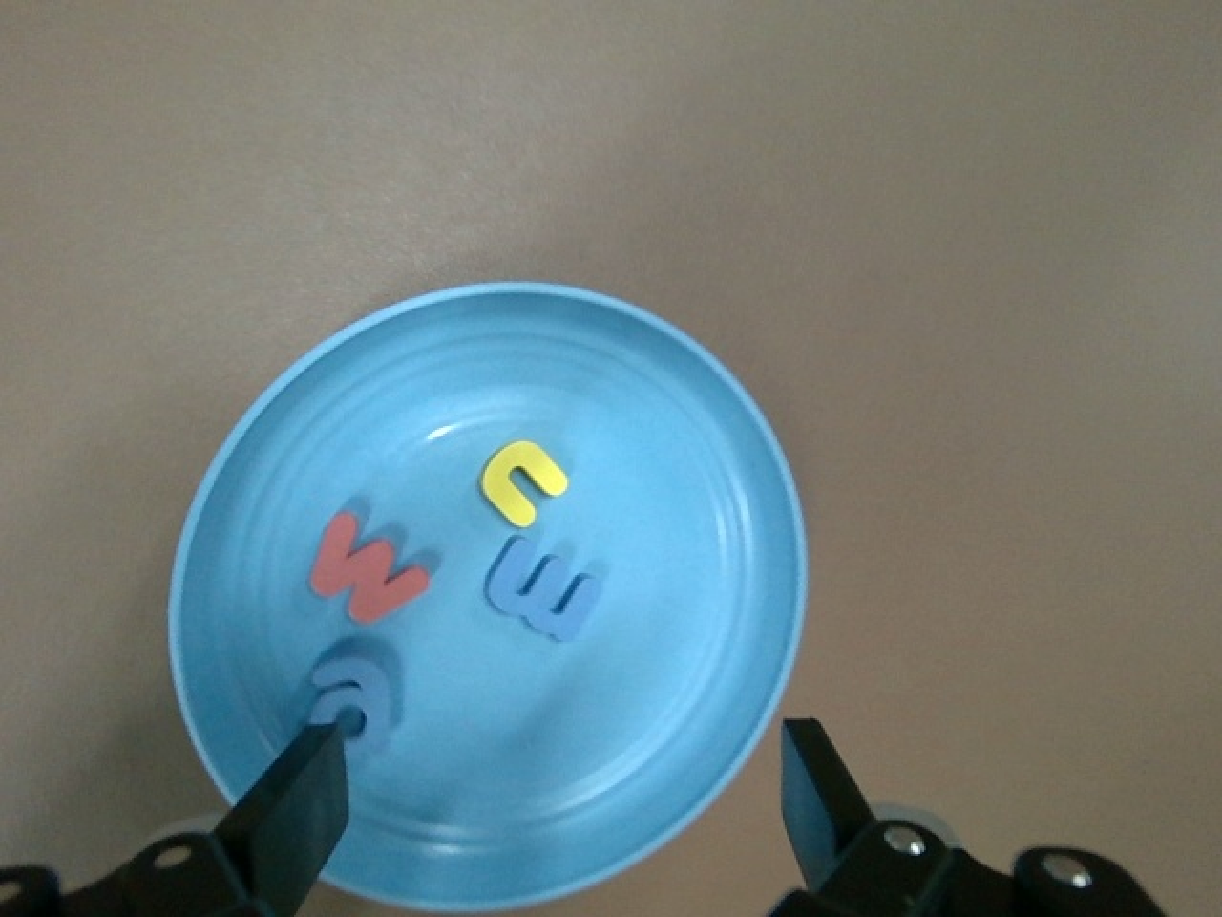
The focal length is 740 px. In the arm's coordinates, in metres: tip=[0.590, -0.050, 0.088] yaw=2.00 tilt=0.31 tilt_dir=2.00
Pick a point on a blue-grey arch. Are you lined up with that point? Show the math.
Blue-grey arch: at (352, 688)
Going straight down, the gripper lands at: (502, 616)
Error right in the image ≈ -0.049 m
Error up in the image ≈ -0.017 m
Image right, in the arm's axes = (cos(yaw), sin(yaw)) = (cos(2.00), sin(2.00)) = (-0.416, 0.909)
Image up, in the arm's axes = (-sin(yaw), cos(yaw)) = (-0.909, -0.416)
Move = error right · image right + error up · image up = -0.049 · (-0.416, 0.909) + (-0.017) · (-0.909, -0.416) = (0.036, -0.037) m
Goal = tip + move = (0.590, -0.050) + (0.036, -0.037) = (0.626, -0.087) m
Length of the move = √(0.036² + (-0.037)²) = 0.052 m
Lined up (within 0.02 m)? 0.052 ≥ 0.02, so no
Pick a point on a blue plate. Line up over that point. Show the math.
Blue plate: at (686, 438)
Going straight down, the gripper lands at: (502, 616)
Error right in the image ≈ 0.064 m
Error up in the image ≈ 0.056 m
Image right, in the arm's axes = (cos(yaw), sin(yaw)) = (cos(2.00), sin(2.00)) = (-0.416, 0.909)
Image up, in the arm's axes = (-sin(yaw), cos(yaw)) = (-0.909, -0.416)
Move = error right · image right + error up · image up = 0.064 · (-0.416, 0.909) + 0.056 · (-0.909, -0.416) = (-0.078, 0.035) m
Goal = tip + move = (0.590, -0.050) + (-0.078, 0.035) = (0.512, -0.015) m
Length of the move = √((-0.078)² + 0.035²) = 0.085 m
Lined up before moving (within 0.02 m)? 0.085 ≥ 0.02, so no
